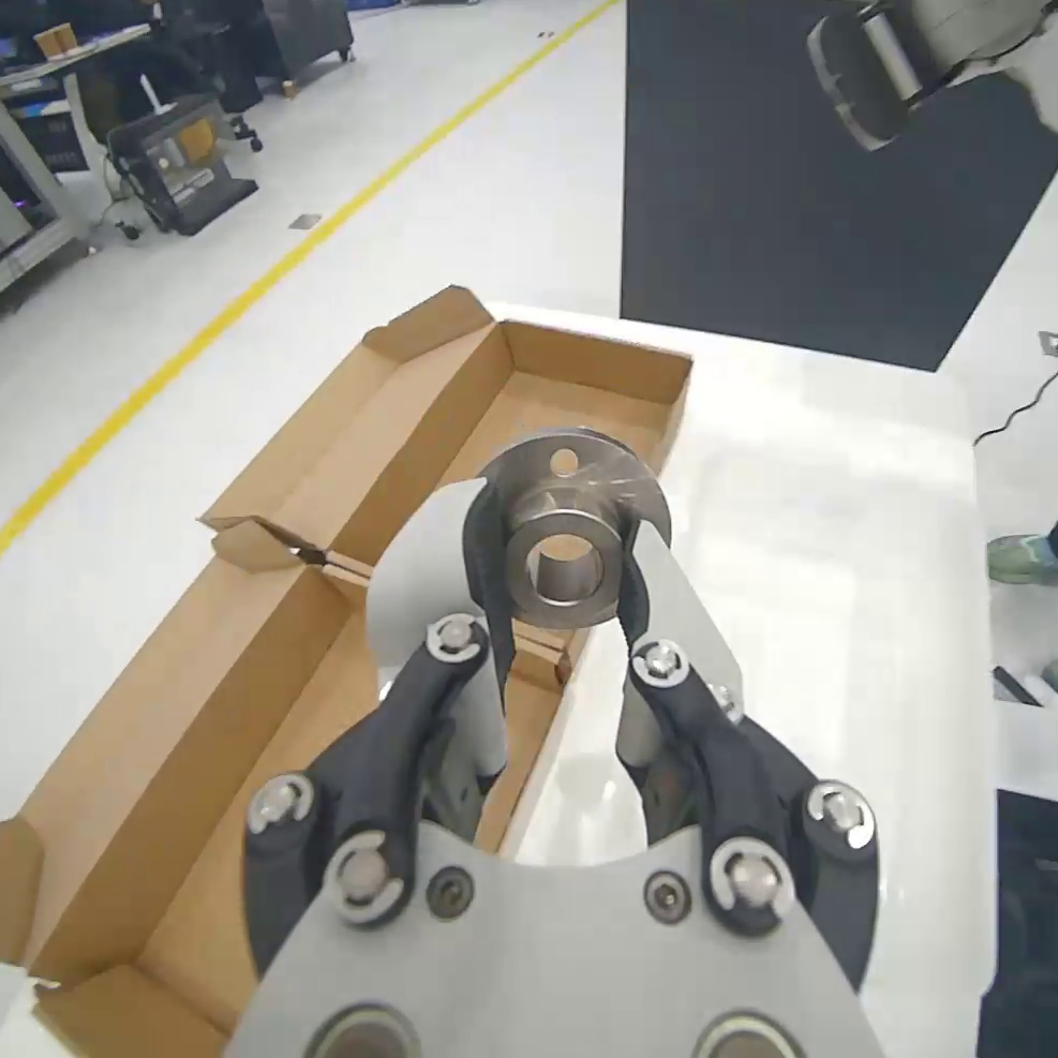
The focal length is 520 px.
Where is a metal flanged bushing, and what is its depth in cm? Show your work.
Pixel: (572, 492)
Edges: (561, 430), (603, 619)
Span in pixels = sqrt((603 - 561)**2 + (619 - 430)**2) = 194 px
Actual span ~ 4.8 cm
Depth = focal length * actual span / span in pixels = 520 * 4.8 / 194 = 12.9 cm
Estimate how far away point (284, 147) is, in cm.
273.9
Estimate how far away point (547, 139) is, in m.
2.546
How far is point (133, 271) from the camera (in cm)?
213.8
